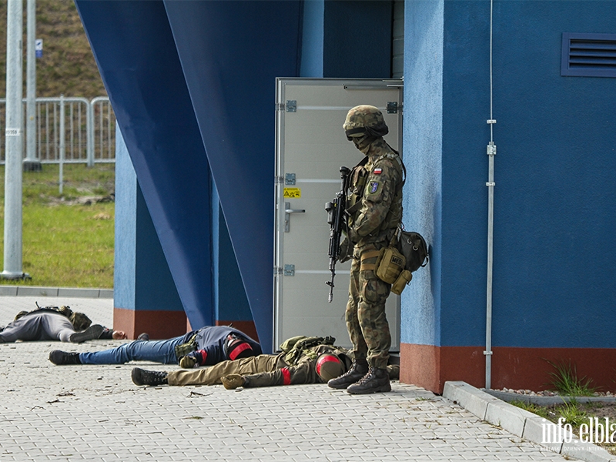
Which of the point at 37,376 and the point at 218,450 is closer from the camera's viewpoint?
the point at 218,450

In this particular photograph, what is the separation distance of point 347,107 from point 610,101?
440 centimetres

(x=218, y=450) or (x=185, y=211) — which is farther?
(x=185, y=211)

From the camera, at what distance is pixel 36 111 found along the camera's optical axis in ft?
208

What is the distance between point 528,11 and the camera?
14.7 m

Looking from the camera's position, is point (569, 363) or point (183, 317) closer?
point (569, 363)

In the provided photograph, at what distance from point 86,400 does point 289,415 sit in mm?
2389

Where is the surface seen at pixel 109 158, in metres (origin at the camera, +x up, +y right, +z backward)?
(2.31, -6.29, -63.37)

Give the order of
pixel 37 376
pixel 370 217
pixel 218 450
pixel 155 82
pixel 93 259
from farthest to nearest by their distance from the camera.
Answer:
pixel 93 259, pixel 155 82, pixel 37 376, pixel 370 217, pixel 218 450

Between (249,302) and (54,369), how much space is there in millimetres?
2085

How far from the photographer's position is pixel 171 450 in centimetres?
1107

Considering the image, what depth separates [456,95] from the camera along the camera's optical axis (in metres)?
14.6

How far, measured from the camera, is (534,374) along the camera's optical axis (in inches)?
572

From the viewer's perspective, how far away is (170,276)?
25586 mm

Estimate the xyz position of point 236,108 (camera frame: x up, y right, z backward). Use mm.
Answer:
(1218, -714, -19800)

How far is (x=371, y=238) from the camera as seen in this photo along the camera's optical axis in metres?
14.8

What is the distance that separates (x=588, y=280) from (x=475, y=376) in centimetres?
109

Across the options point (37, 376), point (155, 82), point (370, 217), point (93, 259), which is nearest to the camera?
point (370, 217)

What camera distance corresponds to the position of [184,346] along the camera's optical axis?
18.9 meters

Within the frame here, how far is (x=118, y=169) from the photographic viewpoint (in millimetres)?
27371

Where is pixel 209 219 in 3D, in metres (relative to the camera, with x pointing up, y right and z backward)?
(0.13, -1.15, -23.29)

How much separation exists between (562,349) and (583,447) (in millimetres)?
3950

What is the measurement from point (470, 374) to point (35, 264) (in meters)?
30.8
